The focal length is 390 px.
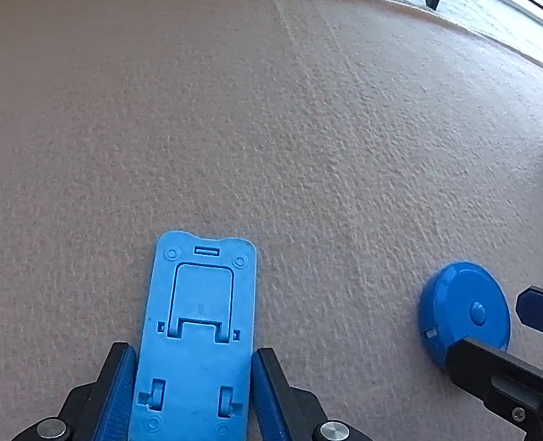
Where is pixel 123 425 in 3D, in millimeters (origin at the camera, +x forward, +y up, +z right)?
(89, -56, -38)

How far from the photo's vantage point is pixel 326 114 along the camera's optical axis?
7.73 inches

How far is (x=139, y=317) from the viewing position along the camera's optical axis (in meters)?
0.124

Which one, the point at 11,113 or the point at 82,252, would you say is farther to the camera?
the point at 11,113

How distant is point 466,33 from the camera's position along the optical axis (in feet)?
1.058

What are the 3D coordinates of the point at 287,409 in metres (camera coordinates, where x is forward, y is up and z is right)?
(0.087, -0.046, 0.005)

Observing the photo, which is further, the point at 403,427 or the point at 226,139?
the point at 226,139

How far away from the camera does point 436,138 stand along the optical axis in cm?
21.4

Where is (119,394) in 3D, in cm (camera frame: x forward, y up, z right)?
(8.7, -4.5, -3.8)

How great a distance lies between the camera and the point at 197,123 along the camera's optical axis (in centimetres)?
17.3

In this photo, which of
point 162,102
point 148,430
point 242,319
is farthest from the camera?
point 162,102

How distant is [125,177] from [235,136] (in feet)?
0.175

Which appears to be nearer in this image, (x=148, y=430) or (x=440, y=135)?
(x=148, y=430)

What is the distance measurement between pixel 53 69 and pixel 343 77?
164 mm

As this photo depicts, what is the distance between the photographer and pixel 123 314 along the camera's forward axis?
123 mm

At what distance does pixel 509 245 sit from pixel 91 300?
0.694ft

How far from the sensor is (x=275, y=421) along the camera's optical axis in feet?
0.277

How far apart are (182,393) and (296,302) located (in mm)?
54

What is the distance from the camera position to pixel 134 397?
0.104m

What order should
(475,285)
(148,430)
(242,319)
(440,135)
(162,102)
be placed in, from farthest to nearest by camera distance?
(440,135) → (162,102) → (475,285) → (242,319) → (148,430)

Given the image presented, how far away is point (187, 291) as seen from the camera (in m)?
0.126

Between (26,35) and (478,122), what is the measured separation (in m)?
0.299

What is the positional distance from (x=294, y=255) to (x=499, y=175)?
0.160m
